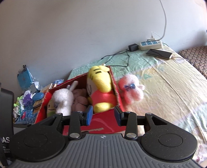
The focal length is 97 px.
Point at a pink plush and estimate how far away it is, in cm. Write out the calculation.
Position in the image: (130, 90)
Edges: (126, 74), (136, 101)
Apparent span = sqrt((136 - 126)^2 + (101 - 74)^2) = 29 px
True span: about 10.4 cm
Distance from the camera = focal length * true span / apparent span = 97 * 10.4 / 29 = 34.8 cm
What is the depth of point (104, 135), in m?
0.057
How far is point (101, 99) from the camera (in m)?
0.245
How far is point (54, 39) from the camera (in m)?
0.622
